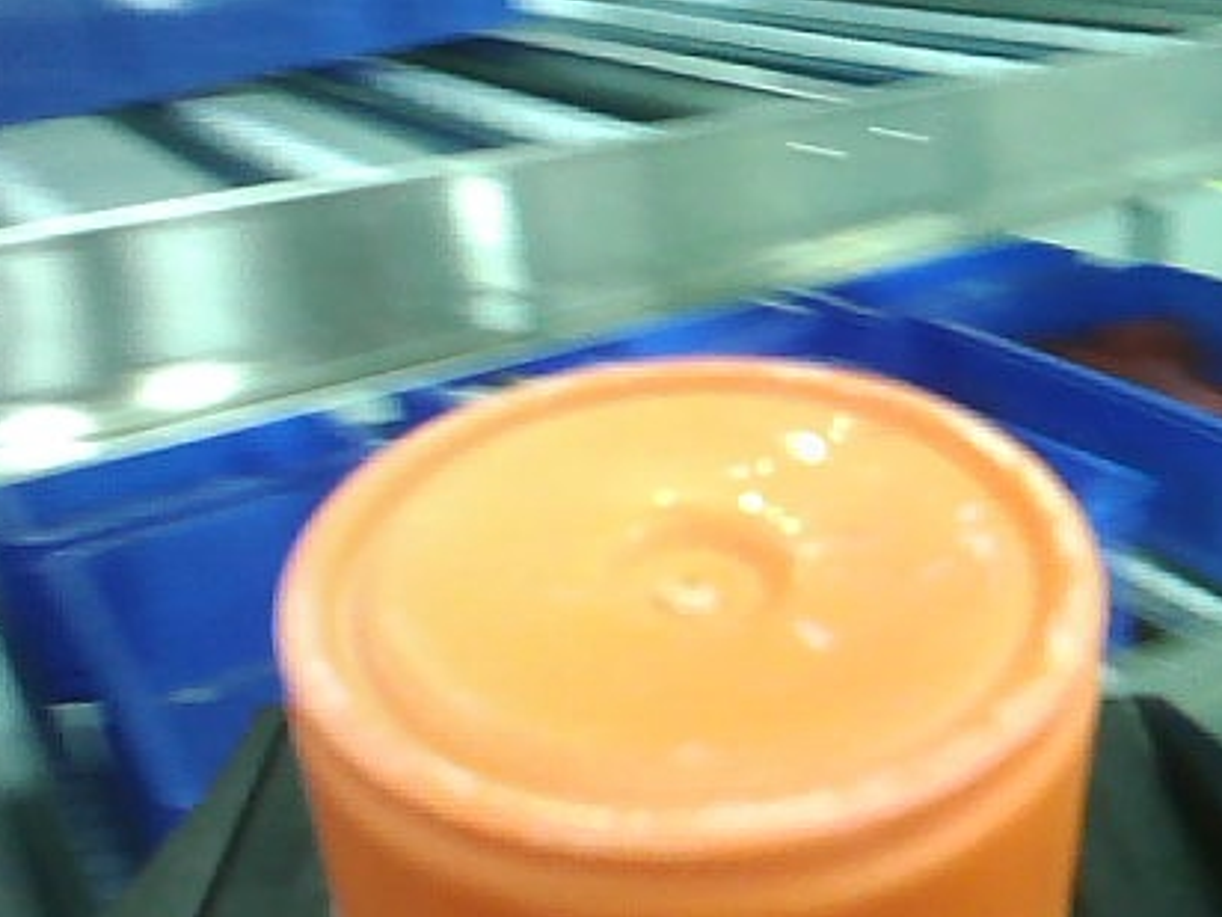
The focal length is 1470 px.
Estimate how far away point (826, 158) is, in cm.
80.1
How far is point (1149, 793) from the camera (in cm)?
9.6
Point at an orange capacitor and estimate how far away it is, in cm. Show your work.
Pixel: (692, 749)
Opposite edges: (298, 759), (1090, 759)
Span in the image = 1090 − 298 = 792 px
Actual span ≈ 4.1 cm
Distance = focal length × actual span / span in the image = 1470 × 4.1 / 792 = 7.6 cm
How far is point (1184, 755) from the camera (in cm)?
9.8
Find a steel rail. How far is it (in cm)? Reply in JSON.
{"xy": [339, 283], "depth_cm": 67.7}
